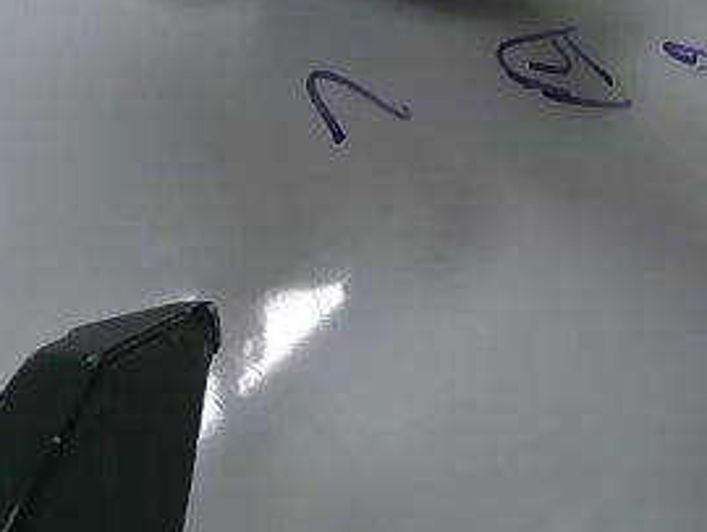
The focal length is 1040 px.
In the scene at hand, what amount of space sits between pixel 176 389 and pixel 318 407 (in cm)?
8.9

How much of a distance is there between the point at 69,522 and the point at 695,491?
0.512 feet

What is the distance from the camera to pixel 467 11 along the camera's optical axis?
0.744 ft

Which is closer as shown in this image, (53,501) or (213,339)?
(53,501)

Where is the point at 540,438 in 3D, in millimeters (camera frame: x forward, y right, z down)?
(193, 35, 33)

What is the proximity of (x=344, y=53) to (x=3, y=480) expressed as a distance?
156mm

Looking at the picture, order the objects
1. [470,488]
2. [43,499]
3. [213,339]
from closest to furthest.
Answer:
[43,499], [213,339], [470,488]

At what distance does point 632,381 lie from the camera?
0.672ft

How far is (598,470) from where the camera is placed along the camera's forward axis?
0.193 m

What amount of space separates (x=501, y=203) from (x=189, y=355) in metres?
0.124

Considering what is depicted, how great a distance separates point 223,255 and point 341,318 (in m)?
0.024

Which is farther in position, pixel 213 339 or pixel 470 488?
pixel 470 488

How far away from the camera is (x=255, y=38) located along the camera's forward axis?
0.680 feet

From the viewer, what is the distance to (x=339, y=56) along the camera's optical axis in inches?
8.33

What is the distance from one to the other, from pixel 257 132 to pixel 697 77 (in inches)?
4.56

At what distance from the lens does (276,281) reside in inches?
7.44

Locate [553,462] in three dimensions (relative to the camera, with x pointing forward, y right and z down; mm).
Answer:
(191, 38, 37)

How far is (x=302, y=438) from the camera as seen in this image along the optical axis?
0.179 metres

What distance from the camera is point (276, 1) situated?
21.2 cm

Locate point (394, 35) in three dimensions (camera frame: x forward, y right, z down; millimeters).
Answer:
(218, 9, -49)

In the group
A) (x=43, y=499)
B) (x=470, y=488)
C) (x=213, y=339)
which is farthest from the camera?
(x=470, y=488)

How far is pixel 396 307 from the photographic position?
19.4cm
